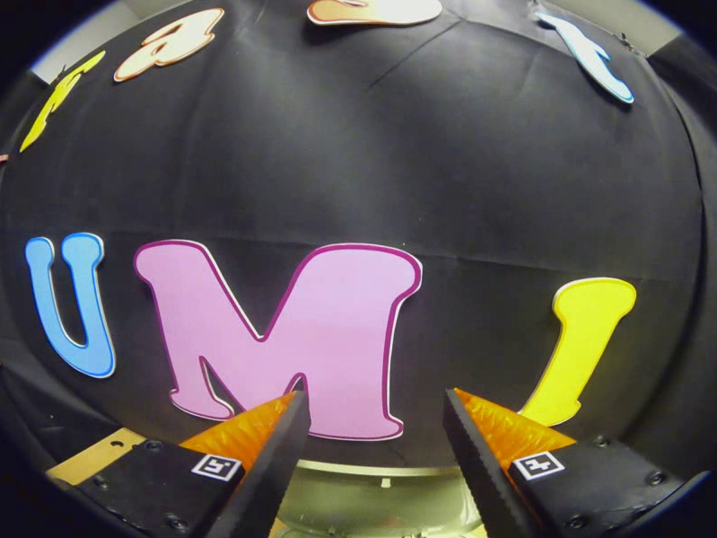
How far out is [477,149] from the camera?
254 millimetres

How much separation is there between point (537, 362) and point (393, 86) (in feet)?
1.327

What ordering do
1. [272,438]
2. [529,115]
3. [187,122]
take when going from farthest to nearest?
[187,122] > [529,115] > [272,438]

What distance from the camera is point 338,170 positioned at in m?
0.268

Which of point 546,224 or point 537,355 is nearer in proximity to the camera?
point 546,224

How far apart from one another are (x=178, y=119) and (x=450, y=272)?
1.279 ft

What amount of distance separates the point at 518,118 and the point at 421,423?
0.441 metres

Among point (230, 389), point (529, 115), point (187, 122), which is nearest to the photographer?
point (529, 115)

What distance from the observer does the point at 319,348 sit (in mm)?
299

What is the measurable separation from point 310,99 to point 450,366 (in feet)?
1.215

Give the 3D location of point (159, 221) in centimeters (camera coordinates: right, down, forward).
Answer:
(-24.3, -6.6, 28.6)

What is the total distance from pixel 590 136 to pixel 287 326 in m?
0.454

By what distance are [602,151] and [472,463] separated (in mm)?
405

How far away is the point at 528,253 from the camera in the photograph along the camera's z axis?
0.268 meters

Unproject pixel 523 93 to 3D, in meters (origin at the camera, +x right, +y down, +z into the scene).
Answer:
(0.190, -0.237, 0.238)

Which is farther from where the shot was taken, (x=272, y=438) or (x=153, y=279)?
(x=153, y=279)

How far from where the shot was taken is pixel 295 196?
274mm

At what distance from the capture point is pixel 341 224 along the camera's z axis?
27.6 centimetres

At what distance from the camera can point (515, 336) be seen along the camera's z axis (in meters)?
0.287

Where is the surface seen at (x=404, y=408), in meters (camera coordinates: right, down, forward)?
(0.054, 0.195, 0.316)

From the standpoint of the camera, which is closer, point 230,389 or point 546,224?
point 546,224

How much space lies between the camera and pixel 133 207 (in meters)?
0.283

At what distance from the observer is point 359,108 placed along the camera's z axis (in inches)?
10.12
